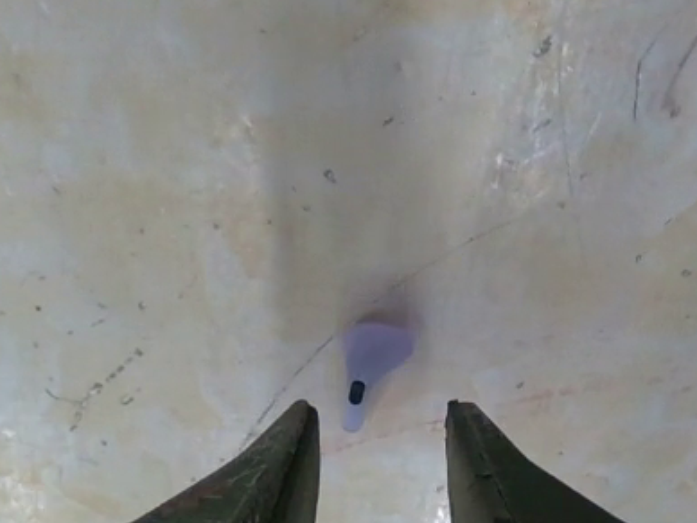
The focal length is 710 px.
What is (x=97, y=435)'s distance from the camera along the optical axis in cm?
18.3

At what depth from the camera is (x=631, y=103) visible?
0.144 m

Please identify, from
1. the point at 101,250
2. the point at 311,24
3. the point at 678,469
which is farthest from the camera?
the point at 678,469

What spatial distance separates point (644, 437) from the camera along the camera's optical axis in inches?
7.13

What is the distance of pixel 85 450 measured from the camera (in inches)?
7.30

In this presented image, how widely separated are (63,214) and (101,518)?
90 mm

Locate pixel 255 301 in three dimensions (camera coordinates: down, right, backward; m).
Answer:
(0.009, -0.021, -0.165)

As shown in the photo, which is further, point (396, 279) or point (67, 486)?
point (67, 486)

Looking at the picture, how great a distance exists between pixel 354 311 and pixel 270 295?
0.065 ft

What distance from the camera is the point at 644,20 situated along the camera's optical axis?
0.449 ft

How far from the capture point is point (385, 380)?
174mm

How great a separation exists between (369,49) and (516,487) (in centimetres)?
8.9

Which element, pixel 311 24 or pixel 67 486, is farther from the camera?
pixel 67 486

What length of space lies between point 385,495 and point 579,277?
0.265 feet

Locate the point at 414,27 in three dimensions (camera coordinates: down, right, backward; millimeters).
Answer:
(-45, 13, -139)

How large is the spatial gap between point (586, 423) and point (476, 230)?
64 mm

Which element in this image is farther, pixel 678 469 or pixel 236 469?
pixel 678 469

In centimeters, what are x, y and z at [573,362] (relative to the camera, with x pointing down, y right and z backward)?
(2.5, 5.6, -17.1)

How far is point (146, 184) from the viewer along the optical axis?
154 mm

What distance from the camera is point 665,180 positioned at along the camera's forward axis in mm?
151

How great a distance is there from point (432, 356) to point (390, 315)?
0.016 m

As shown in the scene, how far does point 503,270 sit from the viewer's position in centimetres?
16.1

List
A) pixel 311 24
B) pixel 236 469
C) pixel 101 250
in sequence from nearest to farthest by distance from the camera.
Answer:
pixel 236 469 < pixel 311 24 < pixel 101 250
